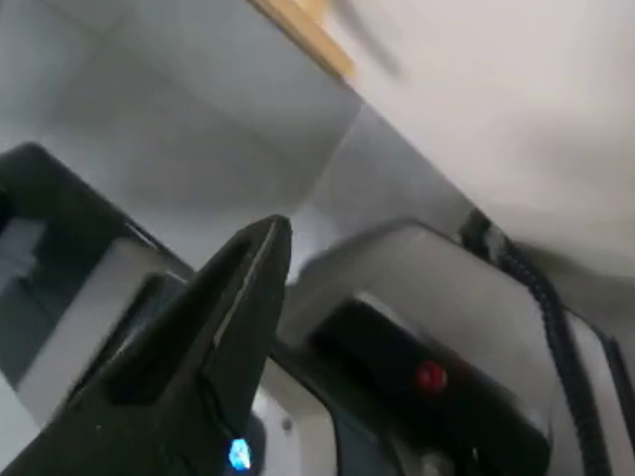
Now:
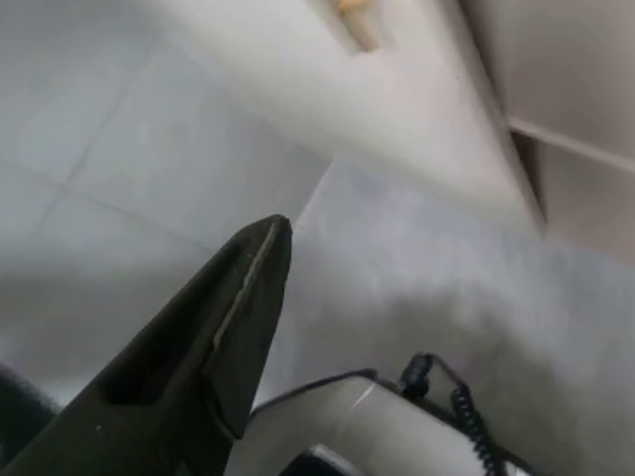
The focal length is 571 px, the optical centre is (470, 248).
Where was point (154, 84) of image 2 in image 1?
out of view
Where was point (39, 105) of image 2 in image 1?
out of view
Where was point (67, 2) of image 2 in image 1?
out of view
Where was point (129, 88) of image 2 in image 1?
out of view
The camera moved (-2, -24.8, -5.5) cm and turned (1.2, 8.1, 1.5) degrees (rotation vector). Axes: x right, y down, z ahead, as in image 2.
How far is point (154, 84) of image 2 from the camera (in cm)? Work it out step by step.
Same point in image 1: out of view, so can't triangulate
Depth by eye ≈ 68.4 cm
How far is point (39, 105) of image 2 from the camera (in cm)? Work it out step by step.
Same point in image 1: out of view, so can't triangulate
Depth by eye ≈ 60.6 cm
